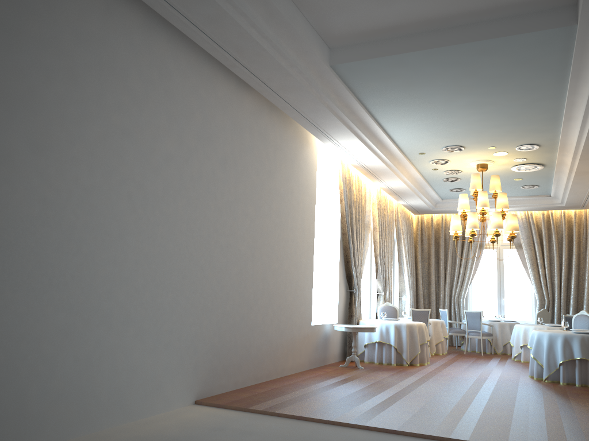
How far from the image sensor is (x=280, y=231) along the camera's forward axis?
810 centimetres

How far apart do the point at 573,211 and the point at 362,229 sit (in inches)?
288

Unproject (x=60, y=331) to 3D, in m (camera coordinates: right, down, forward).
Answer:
(-1.97, 0.93, 4.29)

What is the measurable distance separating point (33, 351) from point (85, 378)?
630mm

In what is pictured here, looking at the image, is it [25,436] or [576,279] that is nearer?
[25,436]

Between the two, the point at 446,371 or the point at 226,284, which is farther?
the point at 446,371

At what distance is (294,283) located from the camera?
8544 millimetres

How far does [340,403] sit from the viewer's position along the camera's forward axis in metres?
6.11

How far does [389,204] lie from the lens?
45.5ft

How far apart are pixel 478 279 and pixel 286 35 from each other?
723 inches

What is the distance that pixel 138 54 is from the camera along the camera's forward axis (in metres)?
5.25

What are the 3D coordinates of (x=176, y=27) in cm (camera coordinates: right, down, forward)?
(-127, -208, 548)

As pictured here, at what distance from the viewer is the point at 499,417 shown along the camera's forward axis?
5735 mm

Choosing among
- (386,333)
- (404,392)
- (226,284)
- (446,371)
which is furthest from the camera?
(386,333)

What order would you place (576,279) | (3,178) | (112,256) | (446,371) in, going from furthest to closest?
(576,279) > (446,371) > (112,256) > (3,178)

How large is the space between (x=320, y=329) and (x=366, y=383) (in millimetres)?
1985

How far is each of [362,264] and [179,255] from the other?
6194mm

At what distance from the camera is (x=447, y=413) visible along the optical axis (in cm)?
580

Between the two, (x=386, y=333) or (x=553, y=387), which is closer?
(x=553, y=387)

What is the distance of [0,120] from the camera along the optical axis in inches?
152

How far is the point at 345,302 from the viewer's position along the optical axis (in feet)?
35.5

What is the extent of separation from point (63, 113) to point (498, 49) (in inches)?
195

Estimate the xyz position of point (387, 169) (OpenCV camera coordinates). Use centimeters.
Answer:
(199, -111, 1095)
